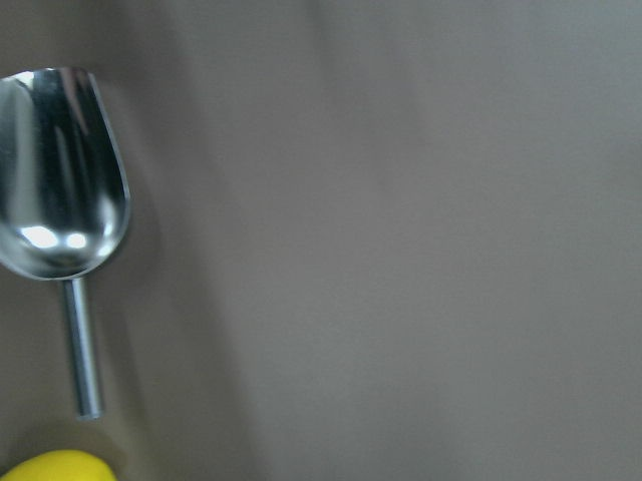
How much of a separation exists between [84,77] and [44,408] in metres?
0.26

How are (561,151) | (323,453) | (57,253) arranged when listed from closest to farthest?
(57,253) → (561,151) → (323,453)

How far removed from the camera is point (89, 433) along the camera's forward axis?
14.54 inches

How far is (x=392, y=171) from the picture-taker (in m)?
0.35

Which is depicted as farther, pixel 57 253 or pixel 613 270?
pixel 613 270

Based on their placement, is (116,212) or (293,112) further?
(293,112)

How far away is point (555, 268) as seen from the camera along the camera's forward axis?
361 mm

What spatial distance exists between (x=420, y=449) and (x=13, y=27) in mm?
441

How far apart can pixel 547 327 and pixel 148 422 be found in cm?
32.6

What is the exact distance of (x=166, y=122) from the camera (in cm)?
33.6

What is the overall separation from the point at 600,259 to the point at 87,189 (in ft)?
1.26

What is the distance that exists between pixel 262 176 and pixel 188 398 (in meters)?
0.18

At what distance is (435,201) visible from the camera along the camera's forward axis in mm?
351

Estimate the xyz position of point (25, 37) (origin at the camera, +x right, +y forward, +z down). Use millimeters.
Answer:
(-209, 325, -142)

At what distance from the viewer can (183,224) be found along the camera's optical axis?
34.7 cm

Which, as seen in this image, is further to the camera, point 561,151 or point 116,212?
point 561,151

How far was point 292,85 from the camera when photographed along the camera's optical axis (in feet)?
1.10

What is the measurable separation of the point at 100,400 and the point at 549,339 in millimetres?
337

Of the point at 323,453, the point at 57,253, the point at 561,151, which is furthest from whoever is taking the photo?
the point at 323,453

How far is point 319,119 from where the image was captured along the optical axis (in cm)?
33.9

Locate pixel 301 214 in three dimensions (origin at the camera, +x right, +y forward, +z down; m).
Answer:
(-0.016, 0.349, -0.018)

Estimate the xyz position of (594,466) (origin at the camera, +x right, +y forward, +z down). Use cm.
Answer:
(22.8, 38.7, 19.1)

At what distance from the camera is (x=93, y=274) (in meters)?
0.35
